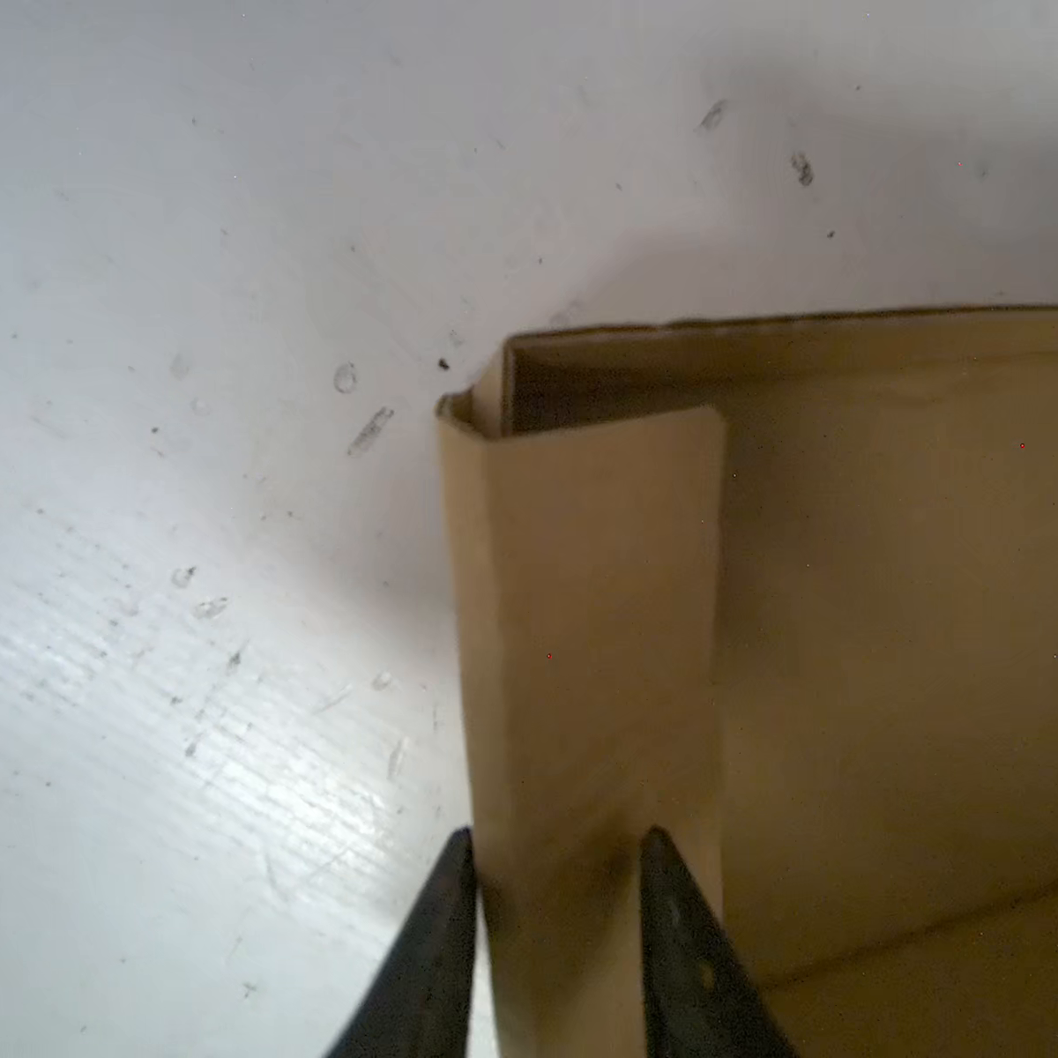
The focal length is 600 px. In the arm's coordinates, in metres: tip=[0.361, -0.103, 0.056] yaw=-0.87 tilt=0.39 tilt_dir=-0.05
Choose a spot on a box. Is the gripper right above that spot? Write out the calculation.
Box: at (938, 604)
Spot straight below the gripper: (556, 853)
Error right in the image ≈ 0.114 m
Error up in the image ≈ 0.017 m
Image right, in the arm's axes = (cos(yaw), sin(yaw)) = (cos(-0.87), sin(-0.87)) = (0.645, -0.764)
Image up, in the arm's axes = (-sin(yaw), cos(yaw)) = (0.764, 0.645)
Move = error right × image right + error up × image up = 0.114 × (0.645, -0.764) + 0.017 × (0.764, 0.645) = (0.087, -0.076) m
New position = tip + move = (0.361, -0.103) + (0.087, -0.076) = (0.448, -0.179) m
Length of the move = √(0.087² + (-0.076)²) = 0.116 m
Lined up (within 0.02 m)? 0.116 ≥ 0.02, so no
